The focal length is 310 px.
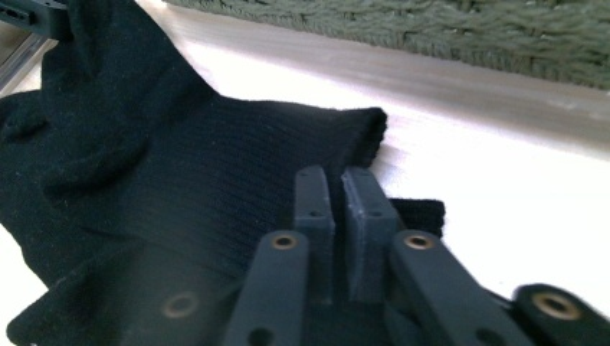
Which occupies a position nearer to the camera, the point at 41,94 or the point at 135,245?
the point at 135,245

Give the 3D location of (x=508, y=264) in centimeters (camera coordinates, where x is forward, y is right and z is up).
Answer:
(9.6, 6.3, -2.9)

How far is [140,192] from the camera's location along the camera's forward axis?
0.408ft

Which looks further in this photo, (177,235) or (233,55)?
(233,55)

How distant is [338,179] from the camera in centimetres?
9.5

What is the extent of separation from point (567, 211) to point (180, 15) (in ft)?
0.727

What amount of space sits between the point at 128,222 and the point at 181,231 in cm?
2.9

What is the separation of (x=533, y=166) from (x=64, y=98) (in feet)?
0.760

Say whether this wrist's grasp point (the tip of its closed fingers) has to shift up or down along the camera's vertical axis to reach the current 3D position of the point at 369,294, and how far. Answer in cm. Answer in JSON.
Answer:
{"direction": "down", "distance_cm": 2.3}

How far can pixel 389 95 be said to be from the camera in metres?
0.131

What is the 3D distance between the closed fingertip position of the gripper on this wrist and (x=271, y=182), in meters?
0.023

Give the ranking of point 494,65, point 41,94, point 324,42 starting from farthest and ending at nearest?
point 41,94 → point 324,42 → point 494,65

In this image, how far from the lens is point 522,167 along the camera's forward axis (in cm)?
10.6

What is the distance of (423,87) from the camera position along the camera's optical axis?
0.421 feet

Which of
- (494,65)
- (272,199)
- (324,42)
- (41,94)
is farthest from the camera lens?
(41,94)

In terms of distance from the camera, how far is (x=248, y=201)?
10.0cm

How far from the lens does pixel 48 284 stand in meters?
0.122

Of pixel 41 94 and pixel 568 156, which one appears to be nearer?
pixel 568 156

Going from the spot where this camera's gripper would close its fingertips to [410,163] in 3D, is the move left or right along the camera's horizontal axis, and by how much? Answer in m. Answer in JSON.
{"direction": "right", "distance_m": 0.031}

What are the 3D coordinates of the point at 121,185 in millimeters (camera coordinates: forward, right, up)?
(135, -80, -6)

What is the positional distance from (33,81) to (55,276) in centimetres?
17.2

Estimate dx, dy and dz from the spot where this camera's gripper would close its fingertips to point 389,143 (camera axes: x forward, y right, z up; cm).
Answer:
(0.6, 2.3, 1.7)

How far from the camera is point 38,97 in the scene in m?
0.186

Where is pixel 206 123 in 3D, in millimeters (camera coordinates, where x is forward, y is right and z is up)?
(137, -43, 21)

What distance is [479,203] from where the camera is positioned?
0.105 meters

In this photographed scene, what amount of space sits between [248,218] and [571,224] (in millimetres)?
100

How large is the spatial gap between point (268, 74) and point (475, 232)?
0.115m
